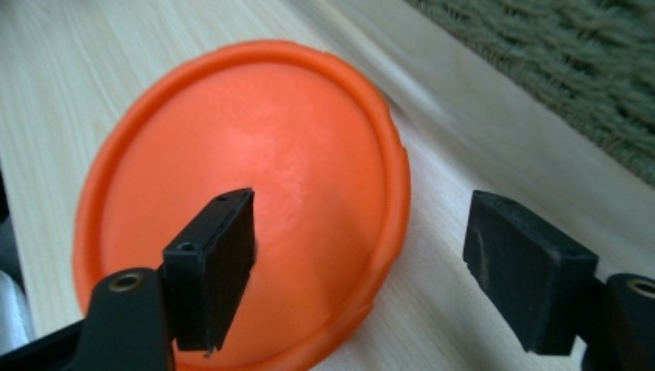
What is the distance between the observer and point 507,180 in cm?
13.0

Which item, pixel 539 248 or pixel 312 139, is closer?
pixel 539 248

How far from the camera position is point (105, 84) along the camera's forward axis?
217 mm

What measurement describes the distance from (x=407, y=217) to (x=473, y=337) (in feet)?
0.15

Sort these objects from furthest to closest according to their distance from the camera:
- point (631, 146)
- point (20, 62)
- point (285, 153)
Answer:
point (20, 62) → point (285, 153) → point (631, 146)

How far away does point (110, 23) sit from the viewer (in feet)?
0.78

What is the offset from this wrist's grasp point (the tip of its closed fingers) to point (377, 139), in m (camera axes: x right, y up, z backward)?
(0.011, 0.024, -0.019)

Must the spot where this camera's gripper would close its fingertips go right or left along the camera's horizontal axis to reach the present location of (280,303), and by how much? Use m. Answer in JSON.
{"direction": "left", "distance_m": 0.027}

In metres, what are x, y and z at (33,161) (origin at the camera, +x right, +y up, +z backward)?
(-0.186, 0.015, -0.211)

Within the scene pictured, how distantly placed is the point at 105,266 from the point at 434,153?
15.3cm

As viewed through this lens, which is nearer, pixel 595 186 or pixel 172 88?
pixel 595 186

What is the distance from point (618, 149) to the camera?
117mm

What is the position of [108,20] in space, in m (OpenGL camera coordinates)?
(-0.158, 0.119, -0.241)

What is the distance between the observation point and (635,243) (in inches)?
4.41

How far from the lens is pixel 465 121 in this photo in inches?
5.58

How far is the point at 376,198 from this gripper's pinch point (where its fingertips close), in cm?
2.0

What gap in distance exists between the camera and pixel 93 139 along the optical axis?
0.20m

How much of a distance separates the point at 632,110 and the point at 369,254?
0.09m

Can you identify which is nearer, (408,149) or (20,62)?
(408,149)

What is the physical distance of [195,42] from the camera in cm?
20.6

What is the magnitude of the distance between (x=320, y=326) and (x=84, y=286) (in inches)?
4.04

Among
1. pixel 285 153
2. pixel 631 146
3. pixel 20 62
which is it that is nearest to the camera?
pixel 631 146

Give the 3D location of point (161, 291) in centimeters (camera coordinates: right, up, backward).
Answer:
(-3.1, -2.0, -6.2)

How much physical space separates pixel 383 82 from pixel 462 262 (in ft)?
0.29

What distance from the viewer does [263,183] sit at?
15.1 cm

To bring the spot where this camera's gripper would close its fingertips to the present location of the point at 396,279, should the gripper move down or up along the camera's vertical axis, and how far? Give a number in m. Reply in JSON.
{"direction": "down", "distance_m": 0.030}

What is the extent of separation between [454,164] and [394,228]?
4.2 centimetres
